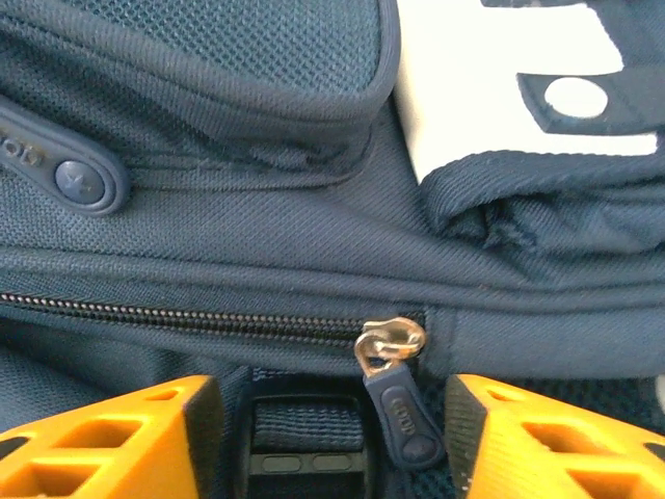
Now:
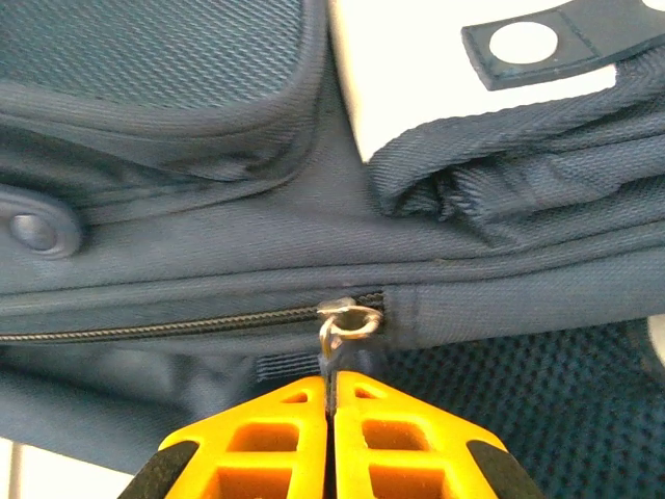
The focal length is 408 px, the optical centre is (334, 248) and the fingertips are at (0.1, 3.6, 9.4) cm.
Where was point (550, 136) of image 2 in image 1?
[607, 186]
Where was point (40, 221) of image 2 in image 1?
[89, 172]
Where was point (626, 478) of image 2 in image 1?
out of view
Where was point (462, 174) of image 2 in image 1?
[521, 205]
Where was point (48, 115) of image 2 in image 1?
[139, 62]
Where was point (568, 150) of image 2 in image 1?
[619, 201]
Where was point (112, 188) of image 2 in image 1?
[170, 153]
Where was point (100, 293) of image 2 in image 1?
[128, 263]
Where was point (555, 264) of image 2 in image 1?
[590, 308]
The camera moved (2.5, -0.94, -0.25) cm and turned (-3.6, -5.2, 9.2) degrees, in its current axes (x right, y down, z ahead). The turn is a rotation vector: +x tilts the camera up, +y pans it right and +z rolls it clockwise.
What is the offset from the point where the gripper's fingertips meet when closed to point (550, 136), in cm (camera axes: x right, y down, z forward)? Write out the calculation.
Same point in image 1: (607, 186)
Lens distortion: small
Corrected for the turn = (607, 186) rotated by (3.6, 5.2, -9.2) degrees = (652, 104)
Parallax in x = 652 − 550 = 102 px
Pixels from centre = 652 − 334 = 318 px
Depth = (focal length × move right − pixels from centre × move ahead) ÷ parallax = (408 × 2.5 − 318 × (-0.25)) ÷ 102 = (1020 − (-79.5)) ÷ 102 = 1099.5 ÷ 102 = 10.8 cm
Right of the camera = (x − centre x) × depth ÷ focal length = (550 − 334) × 10.8 ÷ 408 = 5.7 cm
Down from the camera = (y − centre y) × depth ÷ focal length = (136 − 248) × 10.8 ÷ 408 = -3.0 cm
Offset = (right, down, depth) − fingertips = (5.7, -3.0, 10.8) − (0.1, 3.6, 9.4) = (5.6, -6.6, 1.4) cm
Between the fingers? no
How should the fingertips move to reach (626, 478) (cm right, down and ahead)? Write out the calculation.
Same point in image 1: out of view, so can't triangulate
Depth by eye ≈ 10.9 cm
Right of the camera = (x − centre x) × depth ÷ focal length = (626 − 334) × 10.9 ÷ 408 = 7.8 cm
Down from the camera = (y − centre y) × depth ÷ focal length = (478 − 248) × 10.9 ÷ 408 = 6.1 cm
Offset = (right, down, depth) − fingertips = (7.8, 6.1, 10.9) − (0.1, 3.6, 9.4) = (7.7, 2.5, 1.5) cm
Between the fingers? no
